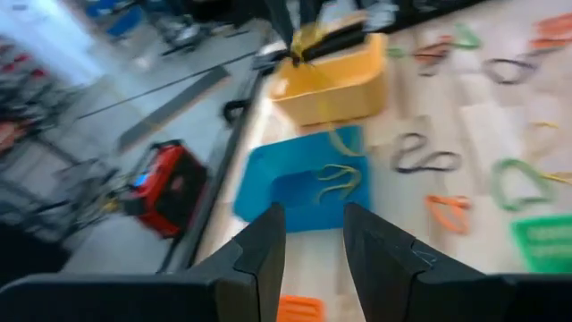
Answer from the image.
With respect to the gripper tips, the lateral displacement of the blue basket @ (281, 182) is 0.024 meters left.
The sideways correction needed to align the end effector with the green basket @ (542, 233) is 0.204 meters right.
Along where the gripper points, the separation between its tips and the blue basket @ (281, 182) is 0.346 meters.
